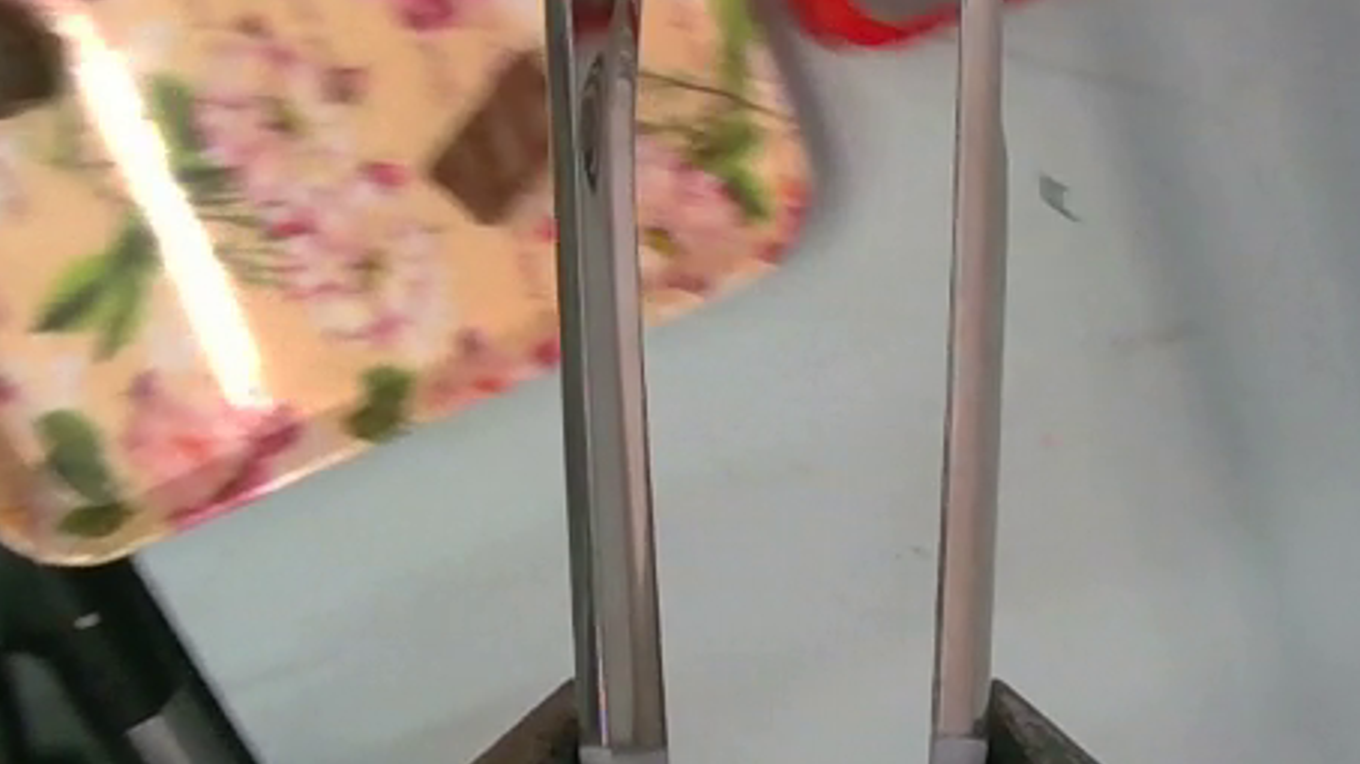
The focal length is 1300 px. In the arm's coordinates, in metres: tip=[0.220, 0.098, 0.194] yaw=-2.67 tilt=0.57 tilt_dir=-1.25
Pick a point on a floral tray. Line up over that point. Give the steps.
Floral tray: at (82, 64)
Spot straight below the gripper: (716, 379)
Gap right in the picture ≈ -0.139 m
Gap up in the picture ≈ 0.077 m
Picture right, in the arm's axes = (cos(yaw), sin(yaw)) = (cos(-2.67), sin(-2.67)) = (-0.891, -0.454)
Picture up, in the arm's axes = (-sin(yaw), cos(yaw)) = (0.454, -0.891)
Move = gap right · picture right + gap up · picture up = -0.139 · (-0.891, -0.454) + 0.077 · (0.454, -0.891) = (0.159, -0.006) m
Target = tip + move = (0.220, 0.098) + (0.159, -0.006) = (0.379, 0.092) m
Distance to move = √(0.159² + (-0.006)²) = 0.159 m
Already lined up (within 0.02 m)? 0.159 ≥ 0.02, so no
